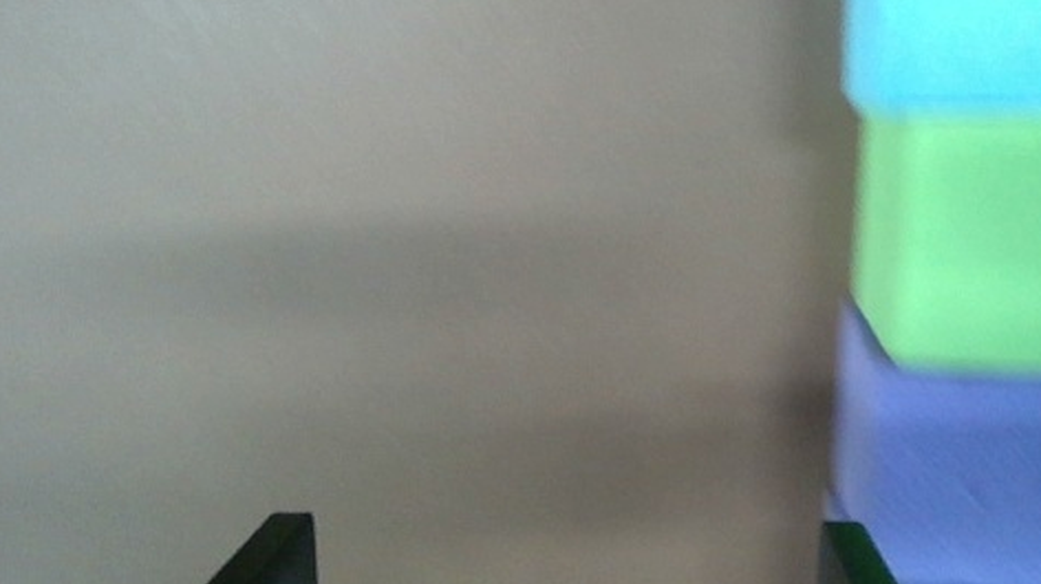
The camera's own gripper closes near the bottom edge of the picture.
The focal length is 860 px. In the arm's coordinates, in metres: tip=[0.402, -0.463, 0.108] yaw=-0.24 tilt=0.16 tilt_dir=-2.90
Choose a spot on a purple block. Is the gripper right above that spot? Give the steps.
Purple block: pixel (980, 474)
Spot straight below the gripper: (640, 376)
Offset right in the picture ≈ 0.090 m
Offset up in the picture ≈ -0.004 m
Picture right, in the arm's axes = (cos(yaw), sin(yaw)) = (cos(-0.24), sin(-0.24)) = (0.971, -0.238)
Picture up, in the arm's axes = (-sin(yaw), cos(yaw)) = (0.238, 0.971)
Move = offset right * picture right + offset up * picture up = 0.090 * (0.971, -0.238) + (-0.004) * (0.238, 0.971) = (0.086, -0.025) m
New position = tip + move = (0.402, -0.463) + (0.086, -0.025) = (0.488, -0.488) m
Distance to move = sqrt(0.086^2 + (-0.025)^2) = 0.090 m
Lined up (within 0.02 m)? 0.090 >= 0.02, so no
